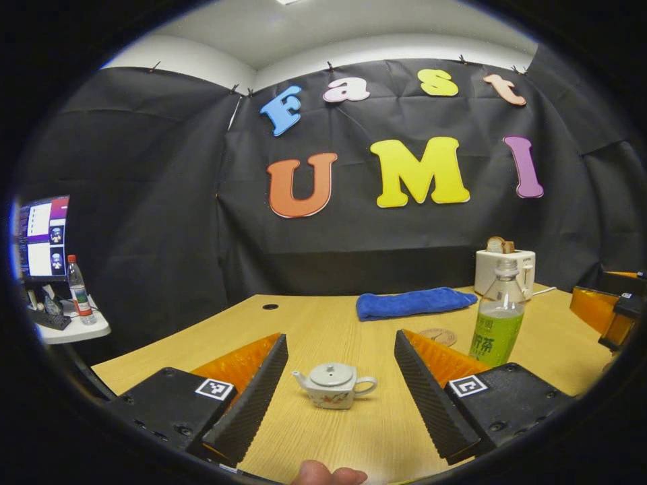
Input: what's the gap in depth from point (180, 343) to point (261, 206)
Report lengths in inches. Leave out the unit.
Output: 21
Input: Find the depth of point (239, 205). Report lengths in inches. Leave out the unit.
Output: 36
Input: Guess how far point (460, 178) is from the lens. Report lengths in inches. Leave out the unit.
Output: 24
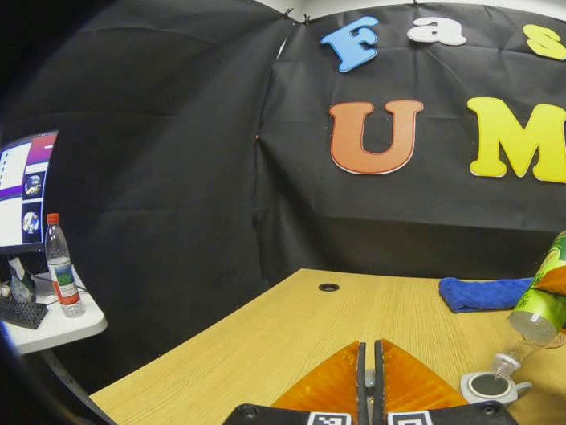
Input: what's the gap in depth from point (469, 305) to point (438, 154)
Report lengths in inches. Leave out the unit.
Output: 10
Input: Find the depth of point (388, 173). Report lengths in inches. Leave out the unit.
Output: 28
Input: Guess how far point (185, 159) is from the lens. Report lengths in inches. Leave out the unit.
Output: 31
